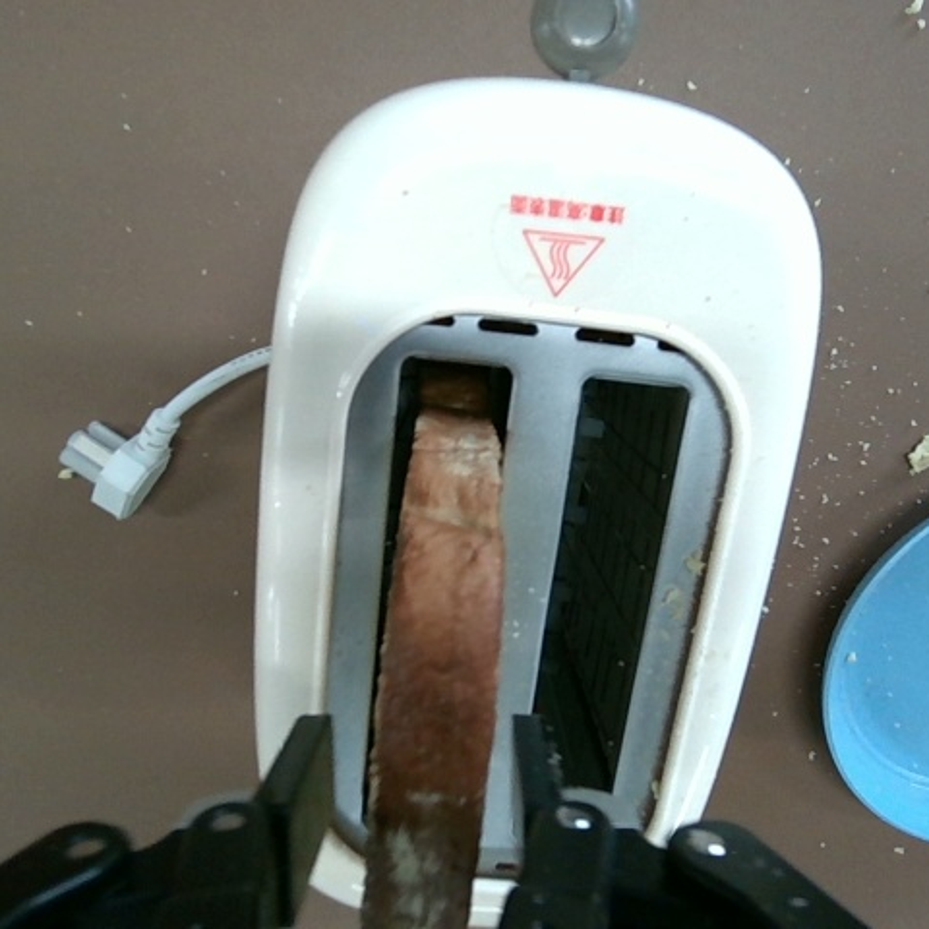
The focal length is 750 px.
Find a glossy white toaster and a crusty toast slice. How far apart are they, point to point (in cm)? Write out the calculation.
Glossy white toaster: at (548, 252), depth ≈ 15.7 cm
Crusty toast slice: at (438, 639), depth ≈ 11.5 cm
Gap across the image ≈ 7.5 cm
Depth gap = 15.7 - 11.5 = 4.2 cm
Total distance = √(gap across the image² + depth gap²) = √(7.5² + 4.2²) = 8.6 cm
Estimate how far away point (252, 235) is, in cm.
30.6
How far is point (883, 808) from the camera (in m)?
0.368
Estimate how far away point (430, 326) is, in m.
0.164
